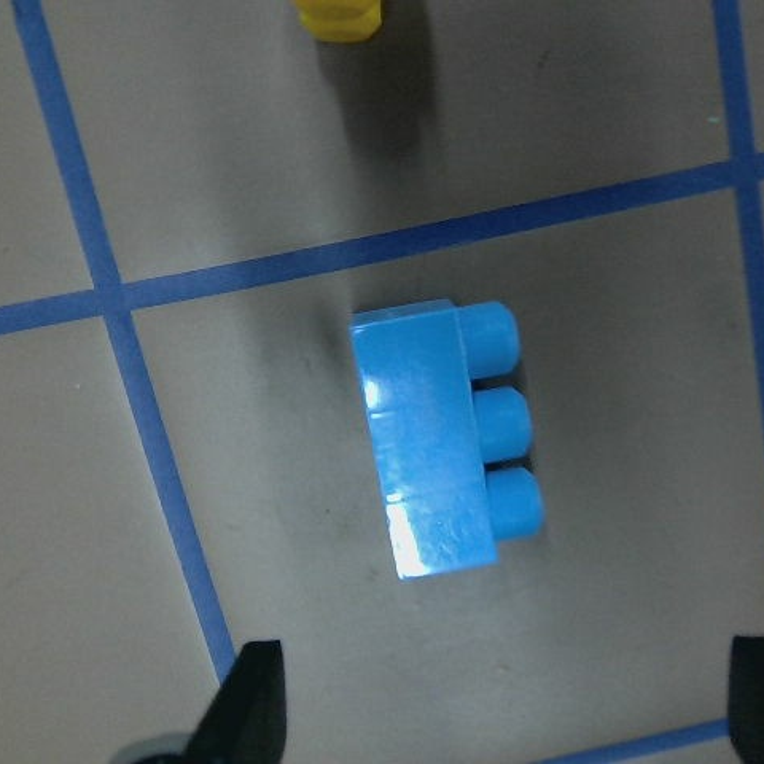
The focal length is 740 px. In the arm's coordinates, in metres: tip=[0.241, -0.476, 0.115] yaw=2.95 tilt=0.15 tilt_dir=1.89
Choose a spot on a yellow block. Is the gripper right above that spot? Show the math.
Yellow block: at (330, 27)
Going straight down, the gripper lands at: (470, 494)
Gap right in the image ≈ -0.042 m
Gap up in the image ≈ 0.150 m
Image right, in the arm's axes = (cos(yaw), sin(yaw)) = (cos(2.95), sin(2.95)) = (-0.982, 0.190)
Image up, in the arm's axes = (-sin(yaw), cos(yaw)) = (-0.190, -0.982)
Move = gap right · image right + gap up · image up = -0.042 · (-0.982, 0.190) + 0.150 · (-0.190, -0.982) = (0.013, -0.155) m
Goal = tip + move = (0.241, -0.476) + (0.013, -0.155) = (0.254, -0.631) m
Length of the move = √(0.013² + (-0.155)²) = 0.156 m
Lined up (within 0.02 m)? 0.156 ≥ 0.02, so no
